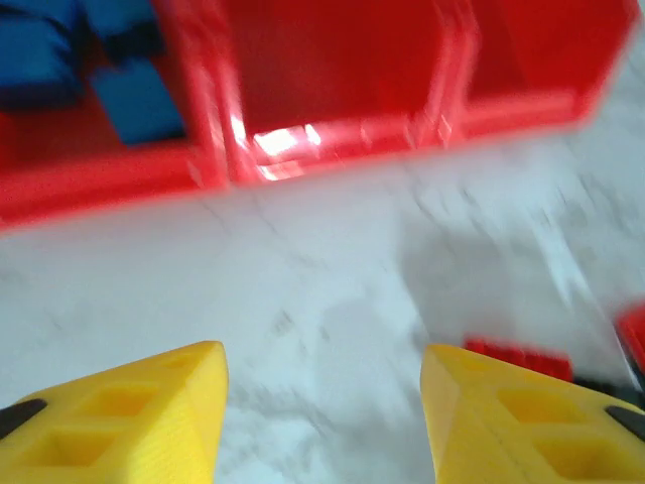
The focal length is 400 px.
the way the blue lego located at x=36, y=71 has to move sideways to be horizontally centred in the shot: right.
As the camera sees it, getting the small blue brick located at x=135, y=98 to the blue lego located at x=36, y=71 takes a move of 1.8 inches to the left, 0.4 inches up and 0.3 inches back.
